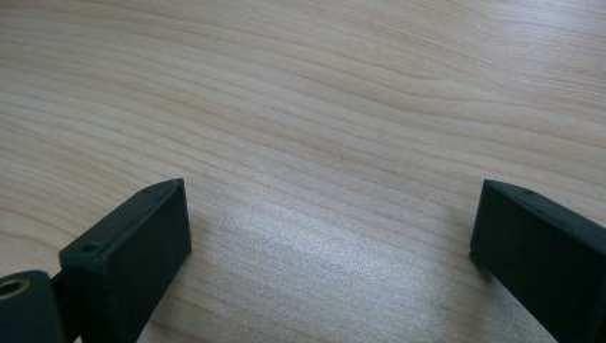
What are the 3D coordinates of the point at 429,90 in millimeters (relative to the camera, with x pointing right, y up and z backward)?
(53, 33, -129)

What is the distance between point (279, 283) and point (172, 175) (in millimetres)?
55

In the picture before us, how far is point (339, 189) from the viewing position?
0.110m

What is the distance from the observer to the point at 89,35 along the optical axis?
0.146 meters

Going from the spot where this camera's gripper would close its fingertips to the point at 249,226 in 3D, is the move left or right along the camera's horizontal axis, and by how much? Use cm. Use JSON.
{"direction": "left", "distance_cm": 2.7}

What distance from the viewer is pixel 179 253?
0.081 meters

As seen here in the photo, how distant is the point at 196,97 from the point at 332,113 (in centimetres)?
5.6

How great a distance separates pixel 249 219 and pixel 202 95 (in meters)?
0.059

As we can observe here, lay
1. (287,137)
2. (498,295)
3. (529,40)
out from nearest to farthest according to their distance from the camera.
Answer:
1. (498,295)
2. (287,137)
3. (529,40)

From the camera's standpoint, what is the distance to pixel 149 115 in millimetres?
125

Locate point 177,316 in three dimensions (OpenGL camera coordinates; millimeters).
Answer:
(-37, -43, -92)

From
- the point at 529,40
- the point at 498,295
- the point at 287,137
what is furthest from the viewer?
the point at 529,40

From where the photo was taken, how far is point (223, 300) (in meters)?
0.094

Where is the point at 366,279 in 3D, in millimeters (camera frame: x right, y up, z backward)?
(20, -34, -96)

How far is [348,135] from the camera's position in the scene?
0.393ft

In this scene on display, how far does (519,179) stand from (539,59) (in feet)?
0.210

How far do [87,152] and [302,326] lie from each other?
101mm

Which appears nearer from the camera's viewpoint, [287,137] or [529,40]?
[287,137]

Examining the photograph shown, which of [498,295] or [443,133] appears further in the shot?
[443,133]

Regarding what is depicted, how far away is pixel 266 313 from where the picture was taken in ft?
0.303

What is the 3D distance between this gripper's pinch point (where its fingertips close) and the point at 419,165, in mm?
35

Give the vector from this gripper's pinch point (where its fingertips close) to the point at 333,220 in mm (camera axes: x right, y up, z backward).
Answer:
(2, -10, 8)

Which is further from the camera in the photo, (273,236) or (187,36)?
(187,36)

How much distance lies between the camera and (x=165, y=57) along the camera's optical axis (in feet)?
0.455

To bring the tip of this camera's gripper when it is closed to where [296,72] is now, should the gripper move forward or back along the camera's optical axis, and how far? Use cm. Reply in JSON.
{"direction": "forward", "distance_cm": 2.2}

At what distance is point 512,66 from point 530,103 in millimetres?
20

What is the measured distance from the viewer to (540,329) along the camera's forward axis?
0.090 meters
